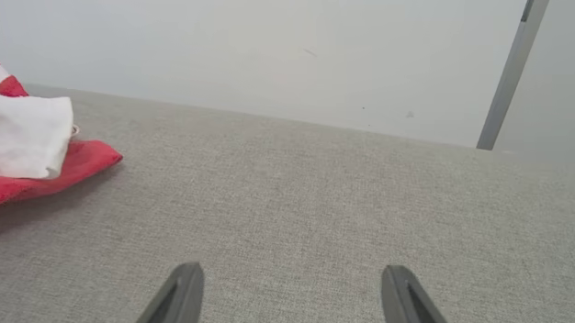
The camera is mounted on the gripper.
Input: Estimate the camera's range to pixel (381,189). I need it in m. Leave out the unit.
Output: 0.33
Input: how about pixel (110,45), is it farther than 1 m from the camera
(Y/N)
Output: N.
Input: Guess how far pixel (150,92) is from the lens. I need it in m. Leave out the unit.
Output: 0.72
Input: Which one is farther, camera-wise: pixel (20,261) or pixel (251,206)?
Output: pixel (251,206)
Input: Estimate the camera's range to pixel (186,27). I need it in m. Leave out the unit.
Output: 0.66
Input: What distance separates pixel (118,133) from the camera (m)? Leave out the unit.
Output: 0.38
